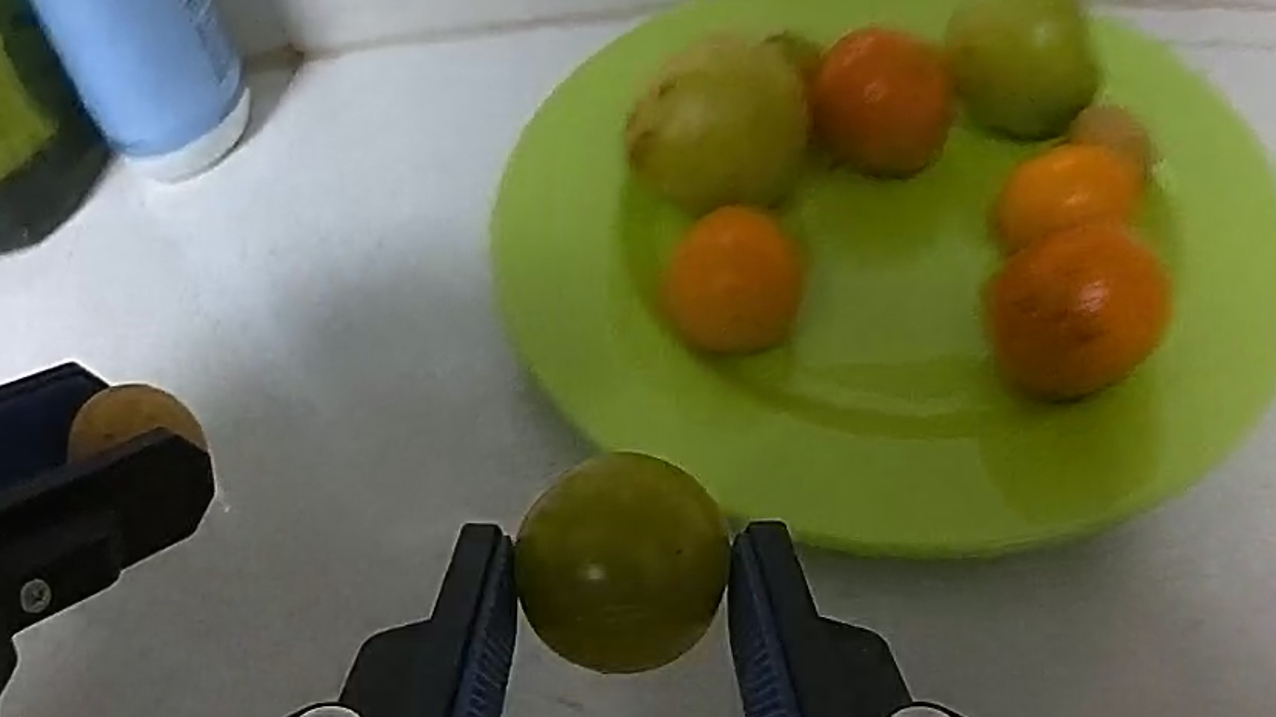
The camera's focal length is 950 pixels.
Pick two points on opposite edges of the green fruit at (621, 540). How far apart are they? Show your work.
Real size ≈ 2.9 cm
Edge pixels: (621, 454), (621, 673)
Size in pixels = 673 - 454 = 219 px
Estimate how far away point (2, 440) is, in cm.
13.5
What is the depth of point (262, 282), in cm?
28.5
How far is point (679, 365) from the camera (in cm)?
22.1
